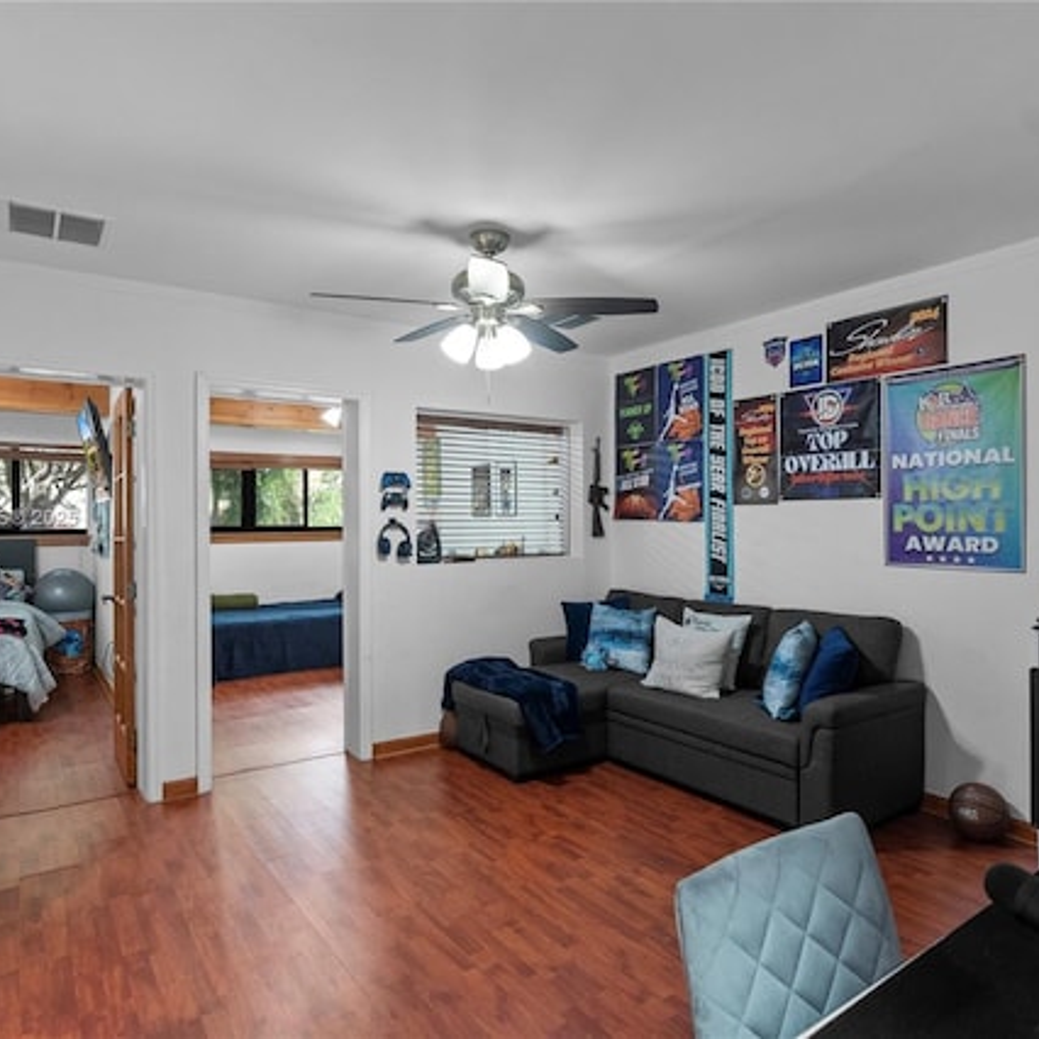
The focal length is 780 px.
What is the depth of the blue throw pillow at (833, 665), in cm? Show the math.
Endpoints: (831, 627), (799, 714)
Actual span ≈ 41.9 cm
Apparent span = √((831 − 799)² + (714 − 627)²) = 93 px
Distance = focal length × actual span ÷ apparent span = 780 × 41.9 ÷ 93 = 351.4 cm
